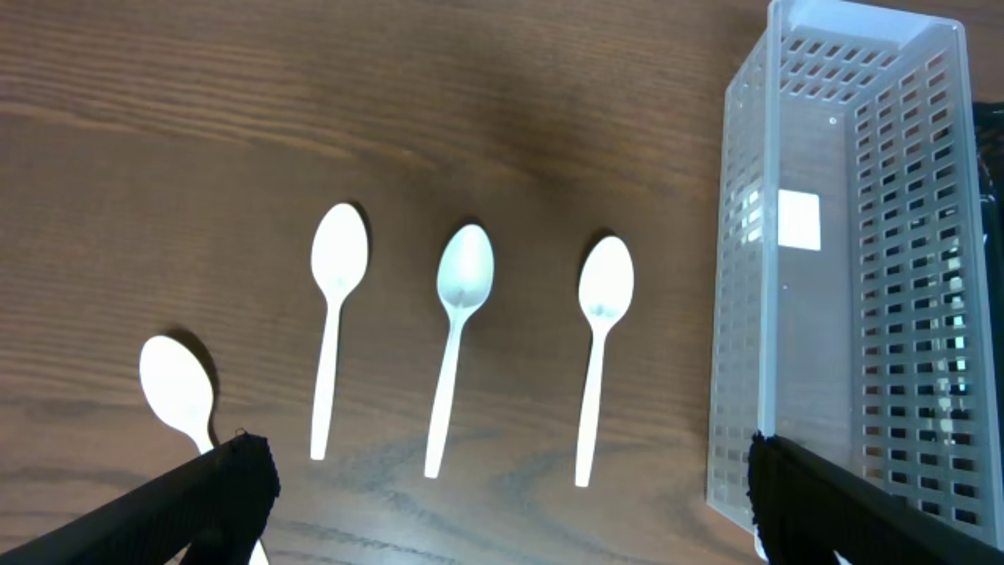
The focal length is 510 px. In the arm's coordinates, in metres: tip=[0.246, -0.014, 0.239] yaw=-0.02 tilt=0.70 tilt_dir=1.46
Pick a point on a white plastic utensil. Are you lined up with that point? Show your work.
White plastic utensil: at (465, 277)
Going straight down, the gripper lands at: (471, 423)
Offset right in the image ≈ -0.008 m
Offset up in the image ≈ 0.096 m
Image right, in the arm's axes = (cos(yaw), sin(yaw)) = (cos(-0.02), sin(-0.02)) = (1.000, -0.020)
Image up, in the arm's axes = (-sin(yaw), cos(yaw)) = (0.020, 1.000)
Move = offset right × image right + offset up × image up = -0.008 × (1.000, -0.020) + 0.096 × (0.020, 1.000) = (-0.006, 0.096) m
New position = tip + move = (0.246, -0.014) + (-0.006, 0.096) = (0.240, 0.082) m
Length of the move = √((-0.006)² + 0.096²) = 0.096 m
Lined up (within 0.02 m)? 0.096 ≥ 0.02, so no
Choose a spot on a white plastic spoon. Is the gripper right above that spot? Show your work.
White plastic spoon: at (173, 374)
Going straight down, the gripper lands at: (471, 423)
Offset right in the image ≈ -0.191 m
Offset up in the image ≈ 0.027 m
Image right, in the arm's axes = (cos(yaw), sin(yaw)) = (cos(-0.02), sin(-0.02)) = (1.000, -0.020)
Image up, in the arm's axes = (-sin(yaw), cos(yaw)) = (0.020, 1.000)
Move = offset right × image right + offset up × image up = -0.191 × (1.000, -0.020) + 0.027 × (0.020, 1.000) = (-0.190, 0.031) m
New position = tip + move = (0.246, -0.014) + (-0.190, 0.031) = (0.056, 0.017) m
Length of the move = √((-0.190)² + 0.031²) = 0.193 m
Lined up (within 0.02 m)? 0.193 ≥ 0.02, so no
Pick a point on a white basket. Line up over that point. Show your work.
White basket: at (852, 369)
Going straight down, the gripper lands at: (471, 423)
Offset right in the image ≈ 0.269 m
Offset up in the image ≈ 0.039 m
Image right, in the arm's axes = (cos(yaw), sin(yaw)) = (cos(-0.02), sin(-0.02)) = (1.000, -0.020)
Image up, in the arm's axes = (-sin(yaw), cos(yaw)) = (0.020, 1.000)
Move = offset right × image right + offset up × image up = 0.269 × (1.000, -0.020) + 0.039 × (0.020, 1.000) = (0.270, 0.034) m
New position = tip + move = (0.246, -0.014) + (0.270, 0.034) = (0.516, 0.020) m
Length of the move = √(0.270² + 0.034²) = 0.272 m
Lined up to begin with (within 0.02 m)? 0.272 ≥ 0.02, so no
